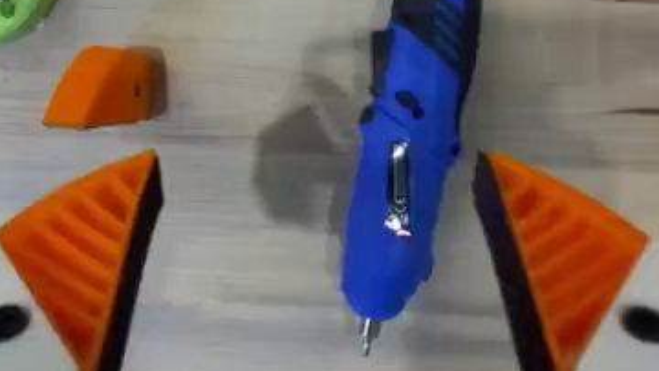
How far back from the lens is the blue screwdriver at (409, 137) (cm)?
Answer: 33.5cm.
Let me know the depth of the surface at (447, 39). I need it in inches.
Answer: 13.1in.
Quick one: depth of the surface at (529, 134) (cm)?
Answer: 37.5cm.
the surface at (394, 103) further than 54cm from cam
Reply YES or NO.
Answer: NO.
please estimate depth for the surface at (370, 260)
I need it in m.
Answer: 0.345m.
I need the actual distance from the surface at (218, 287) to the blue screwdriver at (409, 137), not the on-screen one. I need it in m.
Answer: 0.146m.
